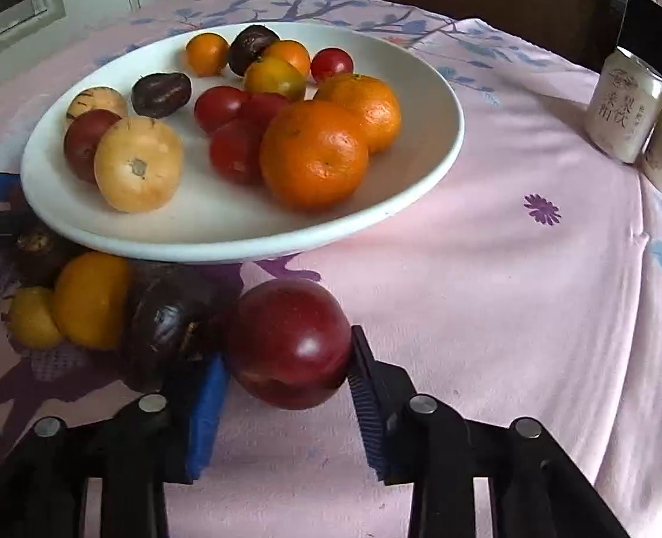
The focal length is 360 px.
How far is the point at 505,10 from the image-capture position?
2.362 ft

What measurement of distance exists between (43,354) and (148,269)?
2.86 inches

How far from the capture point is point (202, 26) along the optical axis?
339 millimetres

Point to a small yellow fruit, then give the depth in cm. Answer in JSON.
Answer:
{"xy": [32, 318], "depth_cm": 10.3}

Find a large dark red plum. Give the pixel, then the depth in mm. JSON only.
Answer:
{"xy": [290, 342], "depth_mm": 94}

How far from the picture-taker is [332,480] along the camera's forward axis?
0.103 meters

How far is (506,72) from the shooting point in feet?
0.985

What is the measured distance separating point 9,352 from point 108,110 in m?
0.139

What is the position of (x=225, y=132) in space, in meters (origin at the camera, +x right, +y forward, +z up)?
(-0.047, 0.152, 0.062)

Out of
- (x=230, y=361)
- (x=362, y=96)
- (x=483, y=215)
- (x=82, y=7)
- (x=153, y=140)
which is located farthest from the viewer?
(x=82, y=7)

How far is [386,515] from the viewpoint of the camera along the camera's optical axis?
0.097 meters

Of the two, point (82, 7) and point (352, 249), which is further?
point (82, 7)

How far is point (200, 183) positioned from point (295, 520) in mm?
152

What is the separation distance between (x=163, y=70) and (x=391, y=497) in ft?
1.007

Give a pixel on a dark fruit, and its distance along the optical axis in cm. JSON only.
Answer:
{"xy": [163, 326], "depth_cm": 9.2}

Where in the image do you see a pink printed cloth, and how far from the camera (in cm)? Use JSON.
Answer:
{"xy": [523, 314], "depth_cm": 14.4}

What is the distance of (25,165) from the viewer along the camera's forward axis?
0.130 metres

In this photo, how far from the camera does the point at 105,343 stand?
103 mm

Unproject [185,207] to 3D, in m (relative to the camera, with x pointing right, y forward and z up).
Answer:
(-0.067, 0.156, 0.028)

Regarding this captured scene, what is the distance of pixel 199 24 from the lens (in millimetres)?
344

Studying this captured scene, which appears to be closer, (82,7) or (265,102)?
(265,102)

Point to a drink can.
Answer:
[625,111]
